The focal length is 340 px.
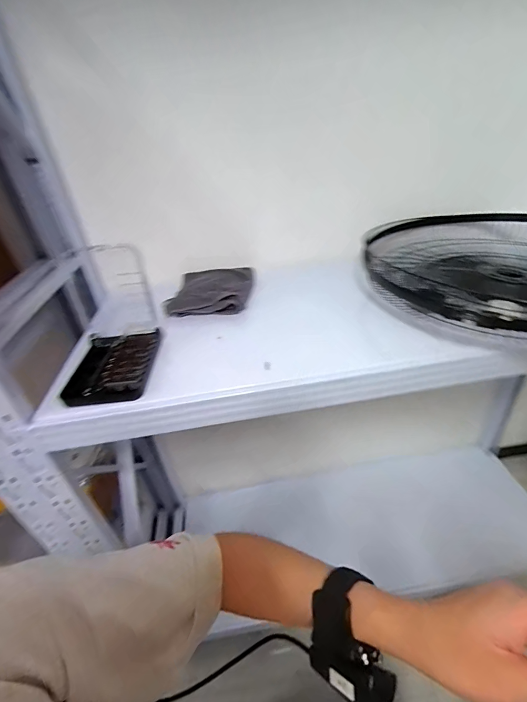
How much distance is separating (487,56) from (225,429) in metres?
1.080

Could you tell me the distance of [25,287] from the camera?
58.6 cm

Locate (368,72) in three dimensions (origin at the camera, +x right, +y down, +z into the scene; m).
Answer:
(0.169, -0.446, 0.542)

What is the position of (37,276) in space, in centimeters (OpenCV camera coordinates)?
(-41.2, -13.5, 62.4)

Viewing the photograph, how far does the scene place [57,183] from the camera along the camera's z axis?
2.026 feet

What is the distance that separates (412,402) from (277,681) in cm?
89.6

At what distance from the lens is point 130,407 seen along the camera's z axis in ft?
1.454

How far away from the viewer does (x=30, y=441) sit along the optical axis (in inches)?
17.73

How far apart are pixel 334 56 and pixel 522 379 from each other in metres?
1.014

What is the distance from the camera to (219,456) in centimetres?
116.7

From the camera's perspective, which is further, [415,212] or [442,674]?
[415,212]

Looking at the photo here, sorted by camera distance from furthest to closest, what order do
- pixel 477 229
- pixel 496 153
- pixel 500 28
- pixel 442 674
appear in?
pixel 477 229 > pixel 496 153 > pixel 500 28 > pixel 442 674

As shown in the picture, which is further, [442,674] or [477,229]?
[477,229]

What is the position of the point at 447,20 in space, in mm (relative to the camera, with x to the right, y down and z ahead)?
(292, -522, 533)

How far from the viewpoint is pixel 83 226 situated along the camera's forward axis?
0.698 m

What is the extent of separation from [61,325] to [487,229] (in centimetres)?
95.1

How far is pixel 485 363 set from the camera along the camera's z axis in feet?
1.531

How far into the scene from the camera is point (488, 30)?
556 mm

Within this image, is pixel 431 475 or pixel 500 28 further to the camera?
pixel 431 475

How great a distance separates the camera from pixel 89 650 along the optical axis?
246 millimetres

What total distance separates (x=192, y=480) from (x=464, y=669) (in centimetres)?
104.1

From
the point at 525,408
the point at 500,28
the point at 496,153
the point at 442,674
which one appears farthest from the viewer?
the point at 525,408

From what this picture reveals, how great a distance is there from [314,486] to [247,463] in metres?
0.270
